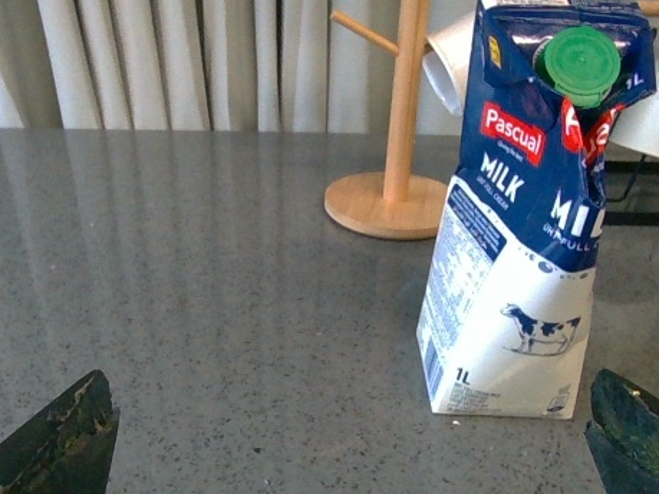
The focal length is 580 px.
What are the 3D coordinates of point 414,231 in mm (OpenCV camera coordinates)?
(69, -12, 478)

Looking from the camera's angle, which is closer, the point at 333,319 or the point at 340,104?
the point at 333,319

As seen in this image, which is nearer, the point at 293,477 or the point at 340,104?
the point at 293,477

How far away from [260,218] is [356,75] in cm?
27.8

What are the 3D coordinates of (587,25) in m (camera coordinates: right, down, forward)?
(0.105, -0.090, 0.242)

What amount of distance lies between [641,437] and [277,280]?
0.342 m

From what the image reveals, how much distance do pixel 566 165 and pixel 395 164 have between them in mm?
284

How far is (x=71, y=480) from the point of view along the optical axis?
79 millimetres

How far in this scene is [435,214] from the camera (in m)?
0.502

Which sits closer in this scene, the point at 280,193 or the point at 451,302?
the point at 451,302

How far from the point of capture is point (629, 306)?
0.413 meters

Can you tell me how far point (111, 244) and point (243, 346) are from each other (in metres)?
0.174

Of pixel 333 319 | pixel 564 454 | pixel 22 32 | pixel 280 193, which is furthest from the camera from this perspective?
pixel 22 32

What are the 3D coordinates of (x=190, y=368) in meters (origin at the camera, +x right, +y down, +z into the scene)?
(-0.081, 0.071, 0.328)

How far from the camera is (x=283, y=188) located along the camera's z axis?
1.871ft

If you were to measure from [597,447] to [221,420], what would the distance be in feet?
0.748

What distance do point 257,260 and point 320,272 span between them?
0.167 feet

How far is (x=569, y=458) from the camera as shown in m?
0.289

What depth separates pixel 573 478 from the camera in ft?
0.910

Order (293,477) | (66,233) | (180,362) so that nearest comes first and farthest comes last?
1. (293,477)
2. (180,362)
3. (66,233)

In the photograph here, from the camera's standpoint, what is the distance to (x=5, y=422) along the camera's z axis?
28.1 centimetres

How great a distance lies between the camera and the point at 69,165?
60.0 cm

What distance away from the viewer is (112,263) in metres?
0.426
